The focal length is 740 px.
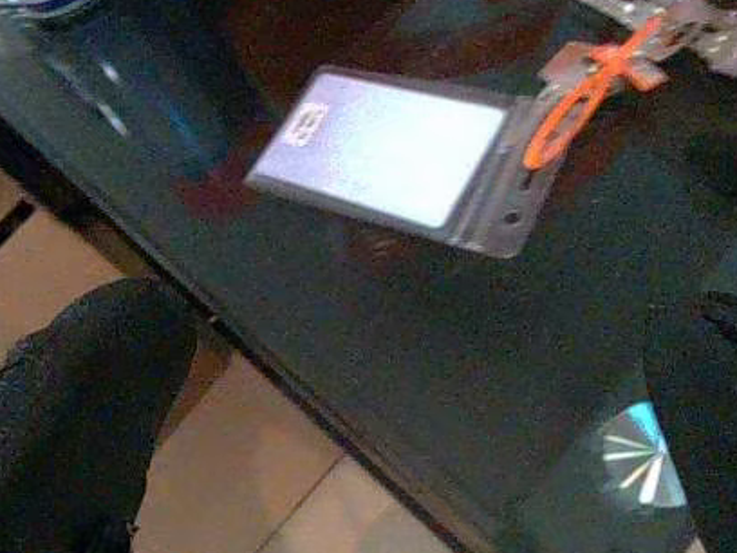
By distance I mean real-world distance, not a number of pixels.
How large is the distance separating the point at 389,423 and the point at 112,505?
156mm

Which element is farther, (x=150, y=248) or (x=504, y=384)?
(x=150, y=248)

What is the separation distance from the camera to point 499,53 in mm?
273

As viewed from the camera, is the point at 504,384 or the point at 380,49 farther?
the point at 380,49

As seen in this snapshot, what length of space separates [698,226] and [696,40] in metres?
0.07

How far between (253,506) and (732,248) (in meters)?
0.65

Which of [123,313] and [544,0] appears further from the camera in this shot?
[544,0]

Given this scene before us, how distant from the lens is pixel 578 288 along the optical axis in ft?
0.75

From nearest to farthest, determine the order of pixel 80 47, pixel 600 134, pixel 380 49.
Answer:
pixel 600 134, pixel 380 49, pixel 80 47

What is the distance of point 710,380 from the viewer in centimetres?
8.6

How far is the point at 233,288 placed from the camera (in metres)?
0.26

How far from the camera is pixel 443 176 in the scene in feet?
0.80

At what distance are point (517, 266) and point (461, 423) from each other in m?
0.05

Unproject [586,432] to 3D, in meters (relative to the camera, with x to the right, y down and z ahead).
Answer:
(0.062, 0.045, 0.211)

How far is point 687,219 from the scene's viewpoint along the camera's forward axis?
0.23 meters

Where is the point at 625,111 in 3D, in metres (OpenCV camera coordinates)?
(0.087, -0.056, 0.250)

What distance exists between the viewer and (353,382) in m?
0.23

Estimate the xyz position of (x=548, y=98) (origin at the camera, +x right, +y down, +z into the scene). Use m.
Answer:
(0.061, -0.060, 0.249)

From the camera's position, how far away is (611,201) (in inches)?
9.35

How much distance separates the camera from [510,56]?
27.0cm

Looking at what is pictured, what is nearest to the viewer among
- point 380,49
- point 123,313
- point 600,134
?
point 123,313
